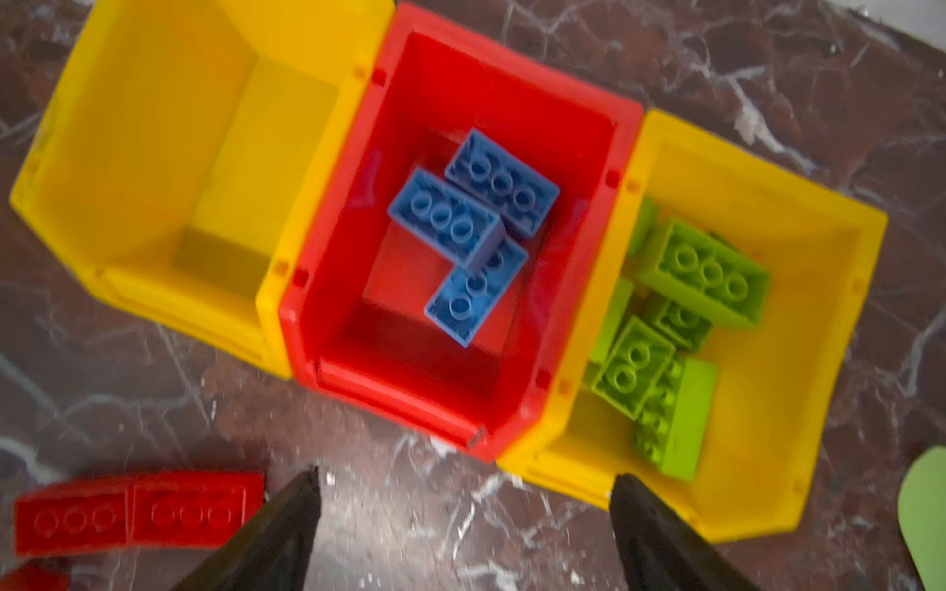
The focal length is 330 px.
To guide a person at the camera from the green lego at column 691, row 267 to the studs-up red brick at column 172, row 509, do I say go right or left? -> Left.
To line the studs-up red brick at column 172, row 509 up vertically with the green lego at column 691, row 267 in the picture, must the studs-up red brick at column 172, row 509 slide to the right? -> Yes.
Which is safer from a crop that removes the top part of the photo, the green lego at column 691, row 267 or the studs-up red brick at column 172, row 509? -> The studs-up red brick.
